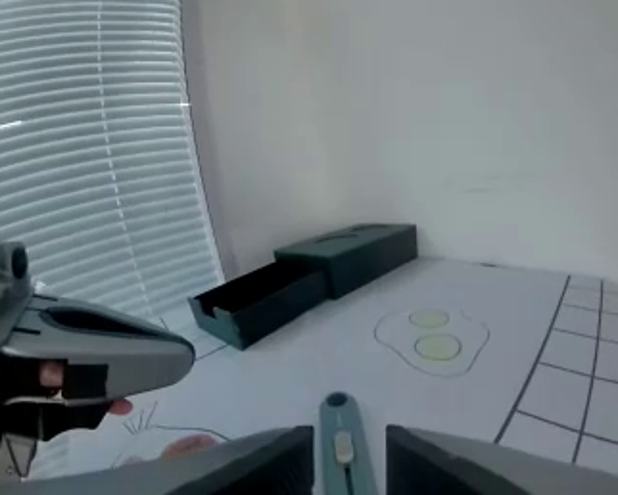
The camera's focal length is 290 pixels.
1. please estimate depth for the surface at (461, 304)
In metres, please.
0.324 metres, roughly.
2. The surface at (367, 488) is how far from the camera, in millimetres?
It's 121 millimetres away.
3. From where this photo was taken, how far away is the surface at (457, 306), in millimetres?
Depth: 320 millimetres.
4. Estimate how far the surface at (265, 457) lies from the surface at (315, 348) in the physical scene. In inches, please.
Estimated: 8.9 inches.
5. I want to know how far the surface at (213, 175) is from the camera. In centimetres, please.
The depth is 54.7 centimetres.
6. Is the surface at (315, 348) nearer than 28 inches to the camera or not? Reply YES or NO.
YES
